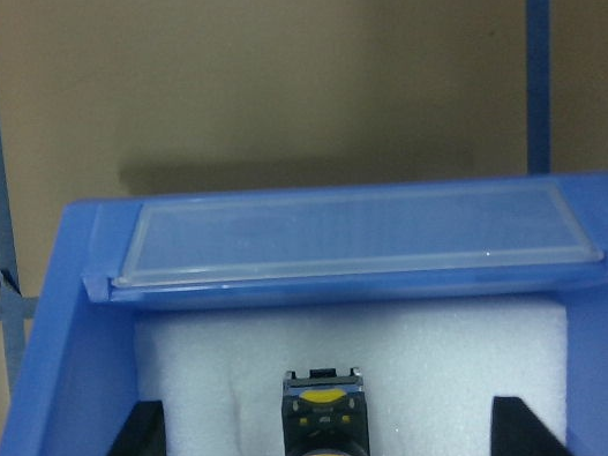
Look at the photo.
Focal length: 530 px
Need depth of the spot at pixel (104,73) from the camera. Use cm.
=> Roughly 22.5 centimetres.
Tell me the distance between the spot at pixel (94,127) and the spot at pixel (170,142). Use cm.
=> 3.3 centimetres or so.
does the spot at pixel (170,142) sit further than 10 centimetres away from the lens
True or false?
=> True
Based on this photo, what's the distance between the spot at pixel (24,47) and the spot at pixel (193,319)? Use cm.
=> Somewhere around 13.6 centimetres.
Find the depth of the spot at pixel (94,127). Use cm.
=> About 22.7 centimetres from the camera.
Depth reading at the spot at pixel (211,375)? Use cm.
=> 21.1 centimetres.
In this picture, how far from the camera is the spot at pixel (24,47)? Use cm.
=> Estimated at 22.2 centimetres.
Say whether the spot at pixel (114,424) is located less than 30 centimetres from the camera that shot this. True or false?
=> True
